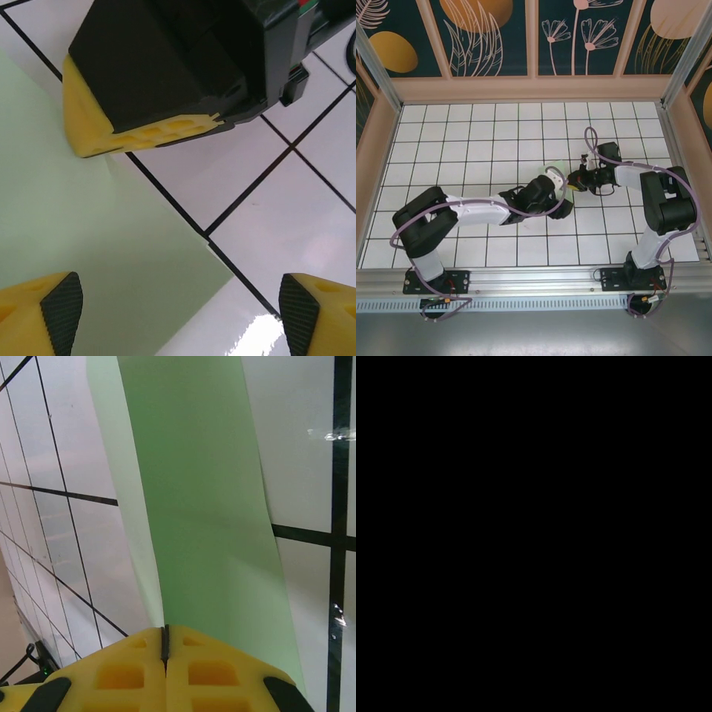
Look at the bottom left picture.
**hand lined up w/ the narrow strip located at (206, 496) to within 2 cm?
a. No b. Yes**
a

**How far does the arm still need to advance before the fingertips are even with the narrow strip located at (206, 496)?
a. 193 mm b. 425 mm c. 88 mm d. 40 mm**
d

